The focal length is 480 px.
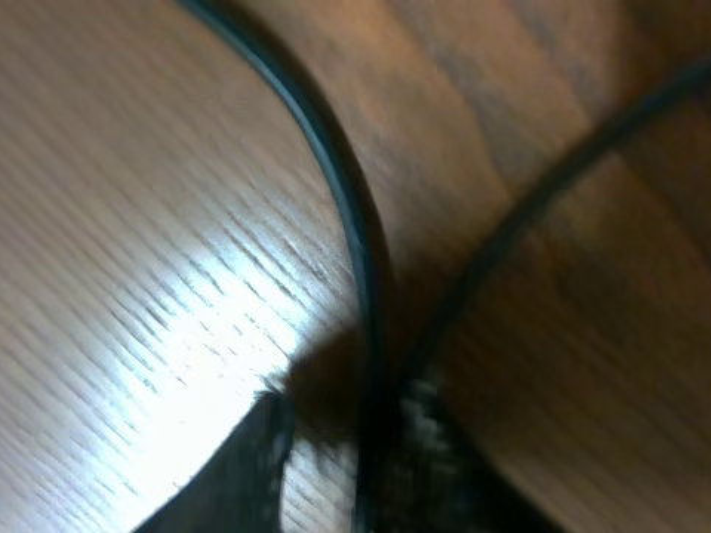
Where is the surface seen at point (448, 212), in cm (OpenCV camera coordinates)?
(1.7, -1.0, 9.0)

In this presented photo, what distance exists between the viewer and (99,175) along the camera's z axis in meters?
0.097

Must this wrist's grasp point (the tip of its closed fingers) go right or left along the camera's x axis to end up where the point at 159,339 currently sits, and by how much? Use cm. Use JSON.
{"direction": "left", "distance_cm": 3.9}

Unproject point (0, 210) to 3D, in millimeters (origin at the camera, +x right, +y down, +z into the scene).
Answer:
(-77, -12, 101)

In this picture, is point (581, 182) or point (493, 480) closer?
point (493, 480)

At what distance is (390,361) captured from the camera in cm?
9.6

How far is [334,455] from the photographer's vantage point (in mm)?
102

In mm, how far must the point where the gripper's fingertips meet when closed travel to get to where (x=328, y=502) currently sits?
20

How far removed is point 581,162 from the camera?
0.085m

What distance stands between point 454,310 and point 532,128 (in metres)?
0.036

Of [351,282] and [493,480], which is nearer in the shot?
[493,480]

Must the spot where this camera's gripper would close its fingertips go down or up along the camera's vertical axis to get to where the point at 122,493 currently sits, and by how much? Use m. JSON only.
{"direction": "down", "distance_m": 0.019}

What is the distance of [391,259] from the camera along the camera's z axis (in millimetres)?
93

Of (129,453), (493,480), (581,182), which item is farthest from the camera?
(129,453)

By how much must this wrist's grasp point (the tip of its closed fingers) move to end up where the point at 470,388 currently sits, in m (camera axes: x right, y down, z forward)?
(0.026, -0.010, 0.001)

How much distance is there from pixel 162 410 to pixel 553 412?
0.082 meters

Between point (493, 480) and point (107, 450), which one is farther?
point (107, 450)

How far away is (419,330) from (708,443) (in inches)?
2.28

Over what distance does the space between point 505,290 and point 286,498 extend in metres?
0.065

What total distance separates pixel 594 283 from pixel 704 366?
0.083ft

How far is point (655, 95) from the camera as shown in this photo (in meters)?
0.082

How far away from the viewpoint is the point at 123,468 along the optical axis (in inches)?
4.30

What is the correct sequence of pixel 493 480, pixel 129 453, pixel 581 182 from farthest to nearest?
pixel 129 453, pixel 581 182, pixel 493 480

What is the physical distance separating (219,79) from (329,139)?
2.4cm

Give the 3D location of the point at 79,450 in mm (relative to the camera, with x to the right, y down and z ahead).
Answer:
(-65, 43, 110)

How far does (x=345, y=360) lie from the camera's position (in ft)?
0.321

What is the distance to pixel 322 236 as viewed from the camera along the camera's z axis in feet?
0.307
